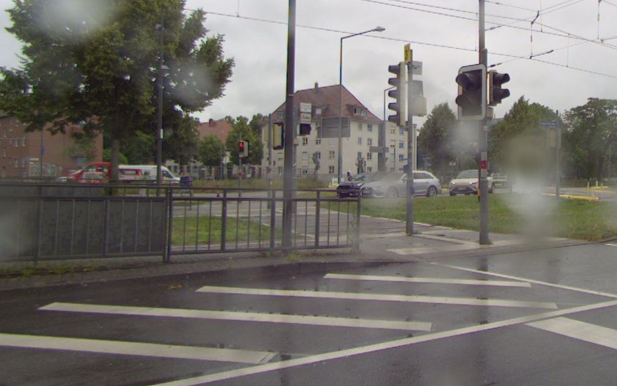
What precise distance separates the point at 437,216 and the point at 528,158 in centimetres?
6670

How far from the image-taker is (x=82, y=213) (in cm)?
719

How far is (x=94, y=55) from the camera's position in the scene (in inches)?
1056

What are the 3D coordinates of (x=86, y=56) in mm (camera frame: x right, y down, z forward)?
(-9771, -5942, 25943)

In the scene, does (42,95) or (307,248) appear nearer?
(307,248)

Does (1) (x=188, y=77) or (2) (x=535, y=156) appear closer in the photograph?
(1) (x=188, y=77)

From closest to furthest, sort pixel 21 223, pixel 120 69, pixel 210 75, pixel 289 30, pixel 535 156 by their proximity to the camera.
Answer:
pixel 21 223
pixel 289 30
pixel 120 69
pixel 210 75
pixel 535 156

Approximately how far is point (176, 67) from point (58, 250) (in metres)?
25.2

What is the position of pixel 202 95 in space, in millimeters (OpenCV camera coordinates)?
(-5673, -5161, 30871)

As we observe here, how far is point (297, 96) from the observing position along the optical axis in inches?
726

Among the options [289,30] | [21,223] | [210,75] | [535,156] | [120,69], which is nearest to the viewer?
[21,223]

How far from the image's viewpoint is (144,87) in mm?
28407

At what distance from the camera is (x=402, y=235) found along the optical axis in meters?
10.9

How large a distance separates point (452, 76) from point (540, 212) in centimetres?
686

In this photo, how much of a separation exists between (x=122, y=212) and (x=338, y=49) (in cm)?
2812

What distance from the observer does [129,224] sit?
7361mm

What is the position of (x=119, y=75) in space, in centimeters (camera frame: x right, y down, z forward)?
(-1002, -612, 3105)

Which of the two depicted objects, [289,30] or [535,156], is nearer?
[289,30]

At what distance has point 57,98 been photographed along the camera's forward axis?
1134 inches

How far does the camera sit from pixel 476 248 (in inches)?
355

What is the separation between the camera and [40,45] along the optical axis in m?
27.4

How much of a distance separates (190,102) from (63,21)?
6.79 meters

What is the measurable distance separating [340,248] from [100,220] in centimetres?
336
